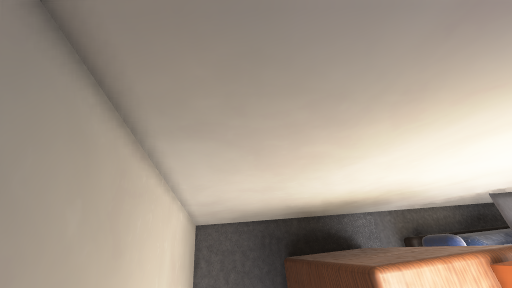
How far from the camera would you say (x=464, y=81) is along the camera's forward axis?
0.999ft

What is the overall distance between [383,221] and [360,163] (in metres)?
1.766

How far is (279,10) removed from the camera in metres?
0.186

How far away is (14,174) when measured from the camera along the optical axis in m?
0.142

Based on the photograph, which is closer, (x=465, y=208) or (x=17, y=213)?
(x=17, y=213)

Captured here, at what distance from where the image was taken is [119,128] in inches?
11.79

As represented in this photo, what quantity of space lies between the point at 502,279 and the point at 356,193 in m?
0.568

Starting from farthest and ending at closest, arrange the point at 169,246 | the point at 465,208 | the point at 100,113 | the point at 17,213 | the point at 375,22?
1. the point at 465,208
2. the point at 169,246
3. the point at 100,113
4. the point at 375,22
5. the point at 17,213

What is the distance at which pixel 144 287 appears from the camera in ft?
1.357

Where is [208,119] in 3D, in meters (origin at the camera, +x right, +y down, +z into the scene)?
(-0.080, -0.041, 0.330)

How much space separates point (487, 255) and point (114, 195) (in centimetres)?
134.0

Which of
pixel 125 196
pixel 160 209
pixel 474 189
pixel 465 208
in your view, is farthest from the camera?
pixel 465 208

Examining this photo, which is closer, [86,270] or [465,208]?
[86,270]

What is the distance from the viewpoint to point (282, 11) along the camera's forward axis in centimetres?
18.7

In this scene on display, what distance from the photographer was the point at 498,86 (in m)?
0.324

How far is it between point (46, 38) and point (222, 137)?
0.259m

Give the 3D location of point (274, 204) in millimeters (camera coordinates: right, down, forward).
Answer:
(103, 338, 1089)

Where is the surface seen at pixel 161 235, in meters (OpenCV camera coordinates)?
(-0.265, 0.256, 0.546)

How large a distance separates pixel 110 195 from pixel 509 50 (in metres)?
0.574

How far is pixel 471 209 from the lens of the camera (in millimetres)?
2198

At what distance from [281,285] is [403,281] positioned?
1.068m

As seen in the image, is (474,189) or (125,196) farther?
(474,189)

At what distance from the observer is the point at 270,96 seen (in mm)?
293
